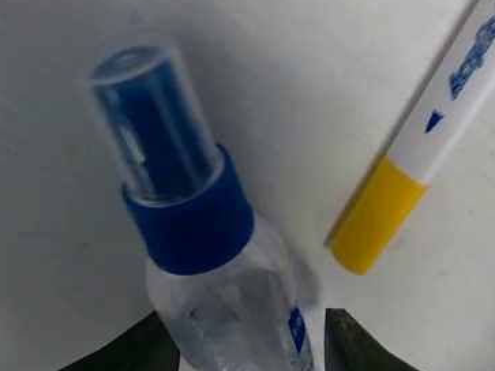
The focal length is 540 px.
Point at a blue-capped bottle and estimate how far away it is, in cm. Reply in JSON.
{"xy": [220, 284], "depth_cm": 10.9}
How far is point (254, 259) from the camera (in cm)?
11.1
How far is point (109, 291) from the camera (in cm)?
13.9
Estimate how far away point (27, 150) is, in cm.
10.8
